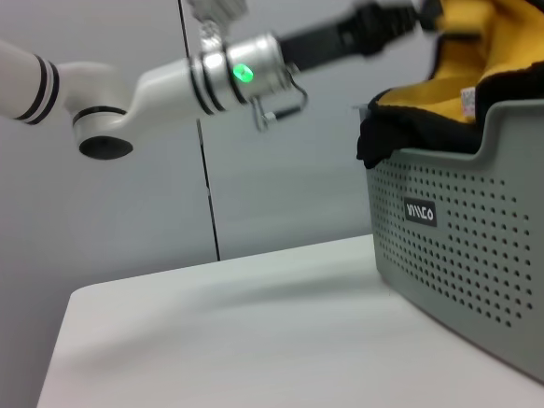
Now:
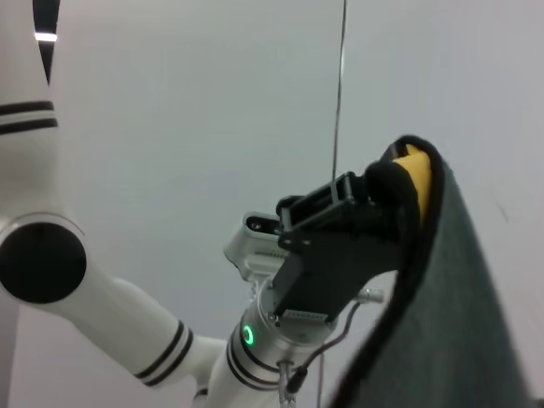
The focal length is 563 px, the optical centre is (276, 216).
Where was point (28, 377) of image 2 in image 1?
out of view
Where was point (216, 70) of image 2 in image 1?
out of view
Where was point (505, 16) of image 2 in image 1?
out of view
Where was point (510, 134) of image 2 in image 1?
out of view
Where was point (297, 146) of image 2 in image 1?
out of view
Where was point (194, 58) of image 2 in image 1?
out of view
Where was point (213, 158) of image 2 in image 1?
out of view
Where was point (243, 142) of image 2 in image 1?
out of view
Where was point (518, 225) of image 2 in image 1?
out of view
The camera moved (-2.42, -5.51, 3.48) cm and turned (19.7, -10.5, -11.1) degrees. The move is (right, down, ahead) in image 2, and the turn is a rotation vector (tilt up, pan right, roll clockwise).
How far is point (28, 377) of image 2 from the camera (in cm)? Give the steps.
In image 1: out of view, so can't triangulate
Depth ≈ 76.7 cm
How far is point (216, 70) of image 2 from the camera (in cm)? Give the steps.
In image 1: out of view, so can't triangulate
Depth ≈ 84.0 cm
